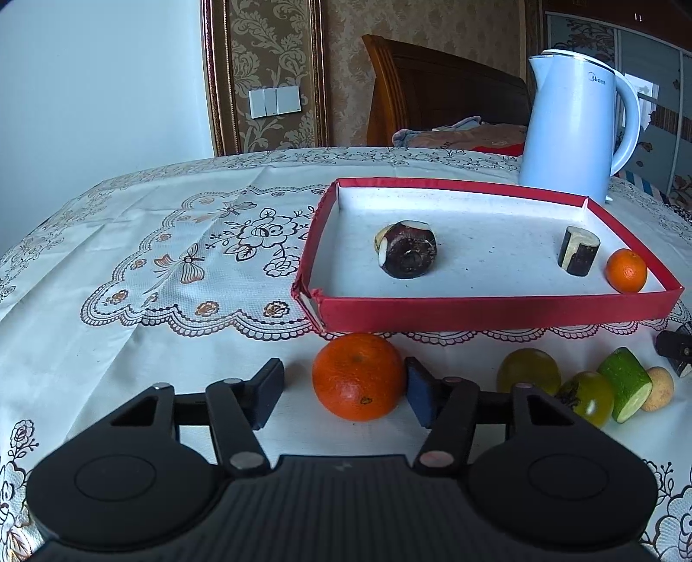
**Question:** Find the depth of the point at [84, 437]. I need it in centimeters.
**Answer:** 5.3 cm

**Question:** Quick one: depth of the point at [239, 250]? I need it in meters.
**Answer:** 0.283 m

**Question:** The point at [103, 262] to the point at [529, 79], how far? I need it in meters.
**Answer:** 3.050 m

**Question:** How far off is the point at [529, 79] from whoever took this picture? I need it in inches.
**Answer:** 77.9 in

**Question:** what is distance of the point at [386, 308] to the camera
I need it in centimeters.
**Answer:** 17.4 cm

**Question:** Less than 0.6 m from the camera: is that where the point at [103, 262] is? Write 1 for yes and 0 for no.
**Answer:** 1

